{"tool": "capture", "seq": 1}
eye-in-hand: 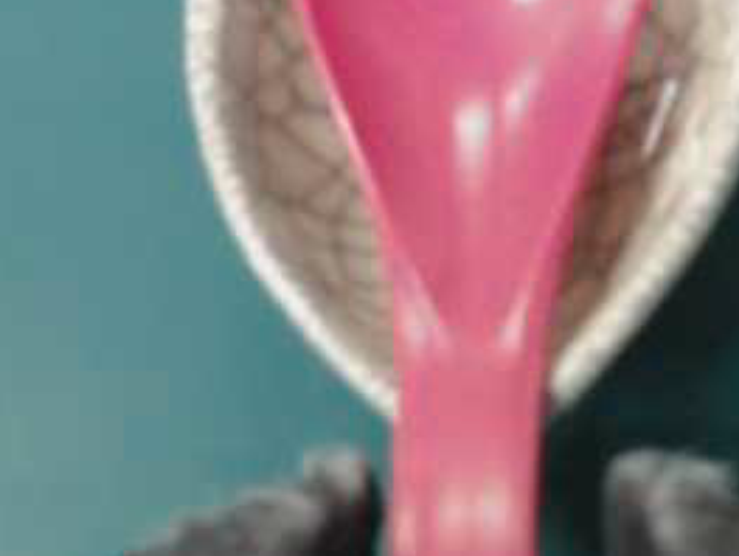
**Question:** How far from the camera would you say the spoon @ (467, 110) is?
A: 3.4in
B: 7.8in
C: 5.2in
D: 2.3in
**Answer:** B

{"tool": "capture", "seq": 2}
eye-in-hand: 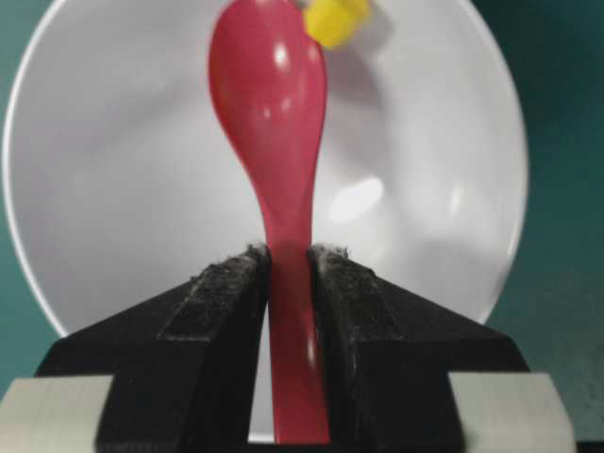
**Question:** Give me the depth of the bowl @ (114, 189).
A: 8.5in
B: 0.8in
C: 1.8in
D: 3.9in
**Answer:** A

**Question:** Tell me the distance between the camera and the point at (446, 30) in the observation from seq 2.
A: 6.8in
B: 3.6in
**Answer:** A

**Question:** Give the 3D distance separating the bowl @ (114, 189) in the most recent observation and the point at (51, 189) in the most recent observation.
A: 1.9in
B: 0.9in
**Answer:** B

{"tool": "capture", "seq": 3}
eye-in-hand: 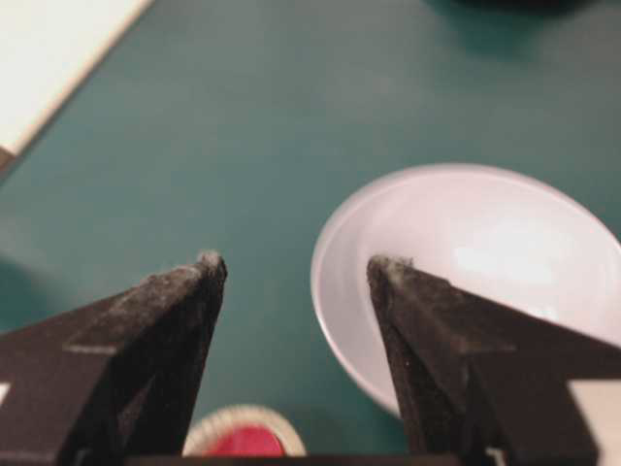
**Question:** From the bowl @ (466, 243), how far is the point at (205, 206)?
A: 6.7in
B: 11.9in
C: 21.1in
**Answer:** A

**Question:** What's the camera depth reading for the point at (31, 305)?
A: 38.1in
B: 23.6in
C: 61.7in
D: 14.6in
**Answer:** D

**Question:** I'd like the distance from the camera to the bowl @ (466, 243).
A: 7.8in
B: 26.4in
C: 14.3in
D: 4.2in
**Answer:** C

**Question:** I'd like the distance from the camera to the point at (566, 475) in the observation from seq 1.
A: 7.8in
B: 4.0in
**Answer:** A

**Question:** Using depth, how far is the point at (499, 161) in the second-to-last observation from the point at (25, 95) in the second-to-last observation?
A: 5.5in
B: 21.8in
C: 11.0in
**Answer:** A

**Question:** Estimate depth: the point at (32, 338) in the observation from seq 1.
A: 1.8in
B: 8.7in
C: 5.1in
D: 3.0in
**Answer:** B

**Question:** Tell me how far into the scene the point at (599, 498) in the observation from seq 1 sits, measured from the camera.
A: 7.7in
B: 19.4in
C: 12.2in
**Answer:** A

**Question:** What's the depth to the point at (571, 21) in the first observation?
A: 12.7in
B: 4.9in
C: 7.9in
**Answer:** C

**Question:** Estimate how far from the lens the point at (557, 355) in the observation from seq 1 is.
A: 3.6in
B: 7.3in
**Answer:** B

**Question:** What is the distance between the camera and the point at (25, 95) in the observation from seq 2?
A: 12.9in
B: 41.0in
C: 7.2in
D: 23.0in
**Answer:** C

